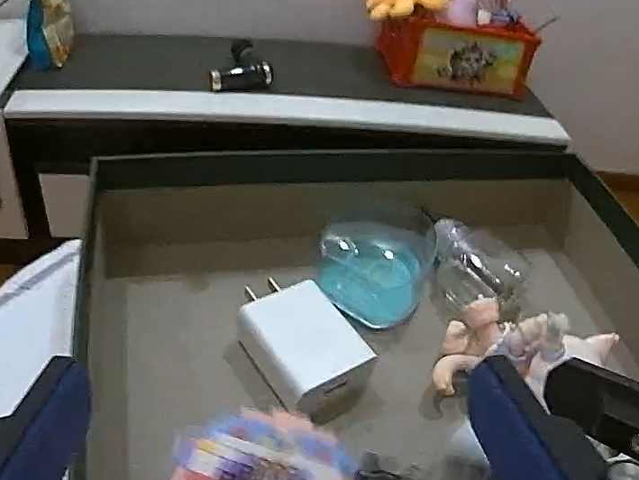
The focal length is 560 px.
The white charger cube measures 4 cm across.
